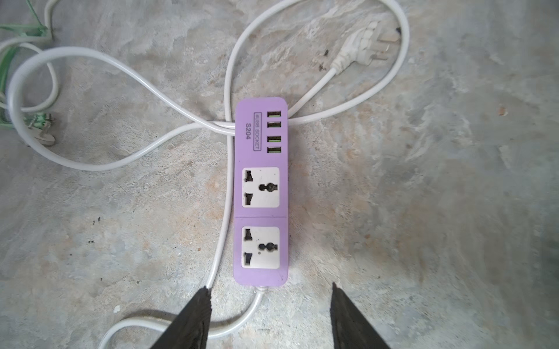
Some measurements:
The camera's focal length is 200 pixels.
Which way, up or down in the image, would the purple power strip have to slide to end up at the white plug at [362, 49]?

up

Which side of the white plug is the purple power strip on in the image, left or right?

left

